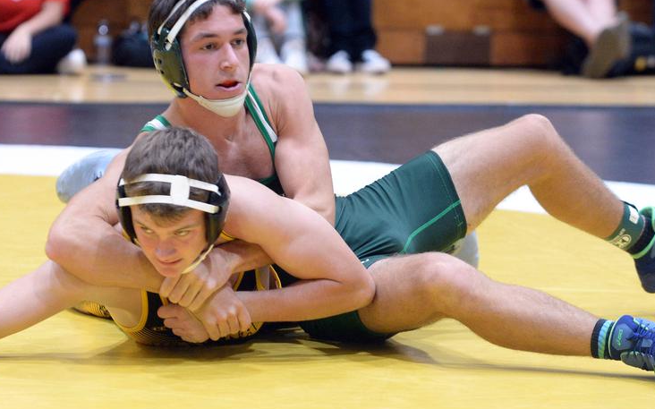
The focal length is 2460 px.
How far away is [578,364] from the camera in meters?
5.12

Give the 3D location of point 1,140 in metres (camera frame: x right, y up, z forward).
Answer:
(-1.41, 0.28, 10.67)

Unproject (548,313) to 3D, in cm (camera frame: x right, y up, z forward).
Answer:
(45, -22, 503)

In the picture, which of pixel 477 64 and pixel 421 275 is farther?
pixel 477 64

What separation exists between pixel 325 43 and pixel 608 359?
12981 millimetres

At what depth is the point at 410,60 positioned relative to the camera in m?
18.8

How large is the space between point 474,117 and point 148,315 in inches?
299

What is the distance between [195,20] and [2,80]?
34.3 feet

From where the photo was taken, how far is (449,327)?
5.88 m

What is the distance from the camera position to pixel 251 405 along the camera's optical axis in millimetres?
4555

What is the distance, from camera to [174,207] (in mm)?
4586

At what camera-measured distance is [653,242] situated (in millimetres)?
6181

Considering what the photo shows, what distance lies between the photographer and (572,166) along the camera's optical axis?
6079 mm

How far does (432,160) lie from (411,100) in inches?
317

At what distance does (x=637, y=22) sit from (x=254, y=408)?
1412 centimetres

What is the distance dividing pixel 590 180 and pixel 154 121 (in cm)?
116

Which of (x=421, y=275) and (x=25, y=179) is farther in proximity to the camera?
(x=25, y=179)

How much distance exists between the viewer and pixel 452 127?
39.5 feet

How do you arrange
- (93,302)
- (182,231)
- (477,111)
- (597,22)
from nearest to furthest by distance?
(182,231) < (93,302) < (477,111) < (597,22)

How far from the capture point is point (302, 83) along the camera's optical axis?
19.3ft

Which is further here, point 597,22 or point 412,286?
point 597,22

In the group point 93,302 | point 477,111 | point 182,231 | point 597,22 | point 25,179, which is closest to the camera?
point 182,231

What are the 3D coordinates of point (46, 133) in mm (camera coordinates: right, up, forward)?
(-1269, 320, 11131)
